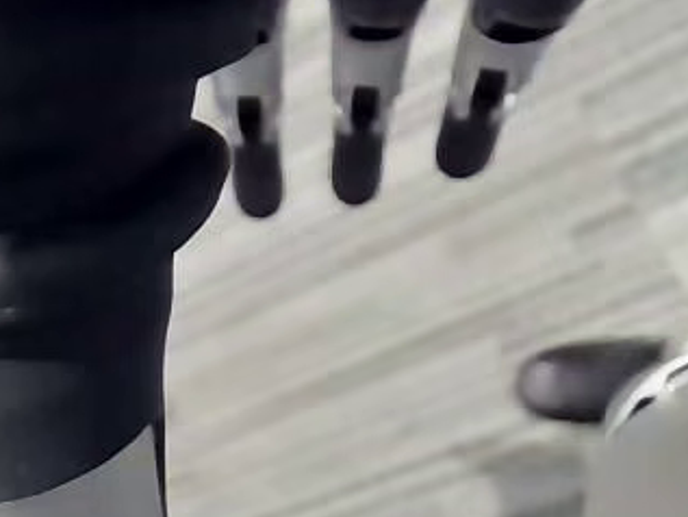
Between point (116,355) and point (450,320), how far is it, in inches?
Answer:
I'd say 21.1 inches.
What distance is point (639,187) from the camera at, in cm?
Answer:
The depth is 57.0 centimeters.
